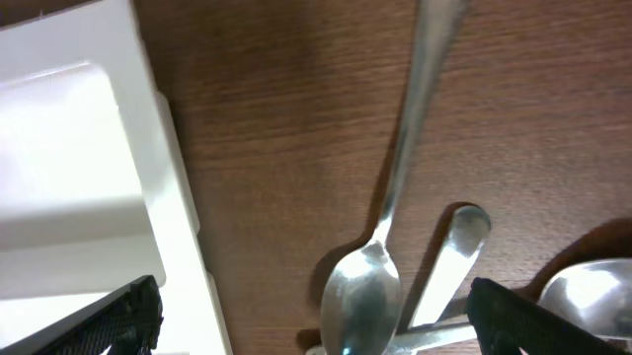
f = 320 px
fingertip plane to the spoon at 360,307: 5.8 cm
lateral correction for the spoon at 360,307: right
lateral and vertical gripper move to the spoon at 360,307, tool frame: 2.6 cm to the right, 6.7 cm down
